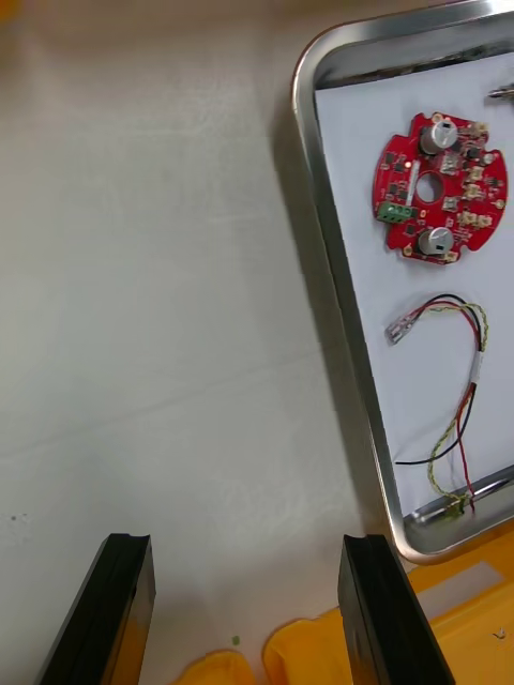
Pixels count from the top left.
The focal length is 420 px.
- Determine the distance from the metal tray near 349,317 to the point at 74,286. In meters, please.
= 0.159
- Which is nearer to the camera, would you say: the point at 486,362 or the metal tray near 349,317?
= metal tray near 349,317
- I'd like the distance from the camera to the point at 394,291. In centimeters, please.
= 28.5
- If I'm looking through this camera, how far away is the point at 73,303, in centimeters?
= 23.6
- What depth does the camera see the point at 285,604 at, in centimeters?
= 31.0
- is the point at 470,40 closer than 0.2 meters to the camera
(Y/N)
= N
